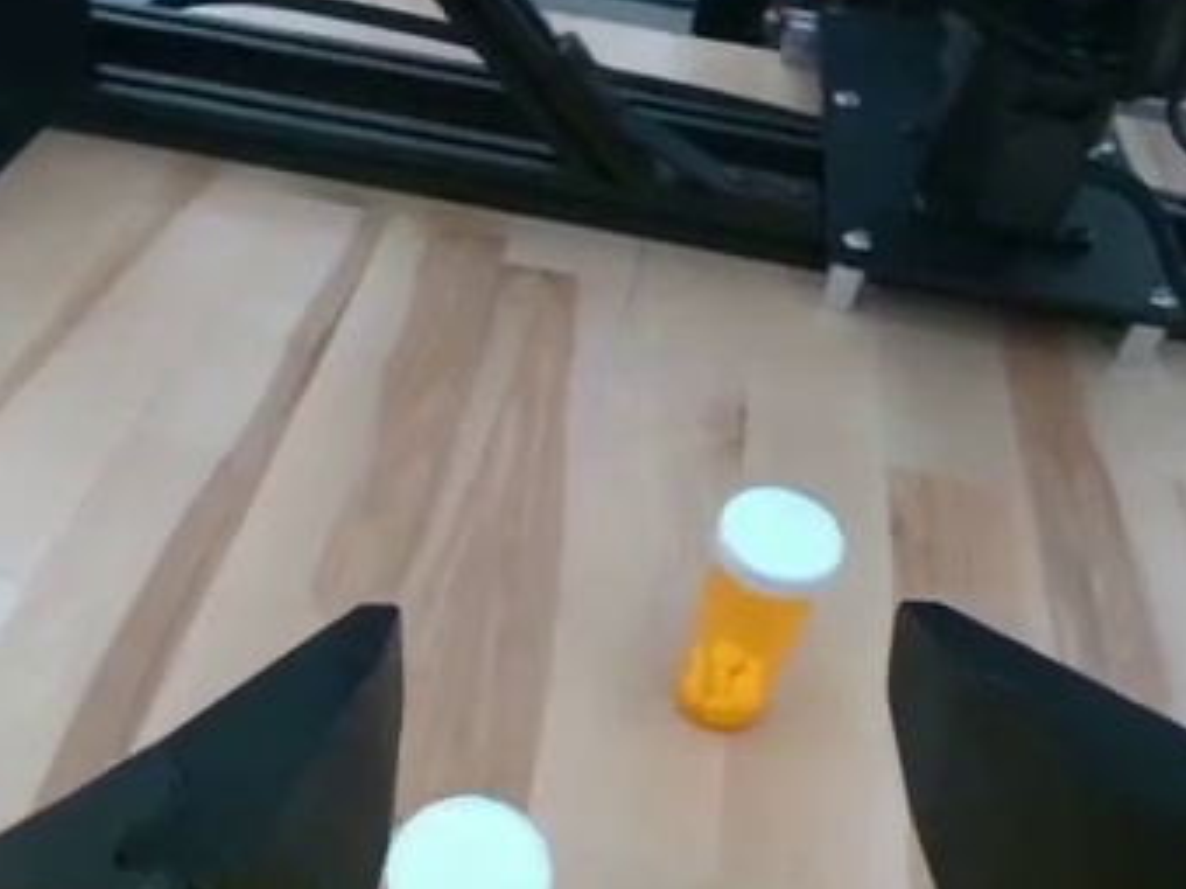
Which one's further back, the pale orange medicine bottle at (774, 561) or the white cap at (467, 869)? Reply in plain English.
the pale orange medicine bottle

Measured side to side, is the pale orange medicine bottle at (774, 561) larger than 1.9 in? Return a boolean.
false

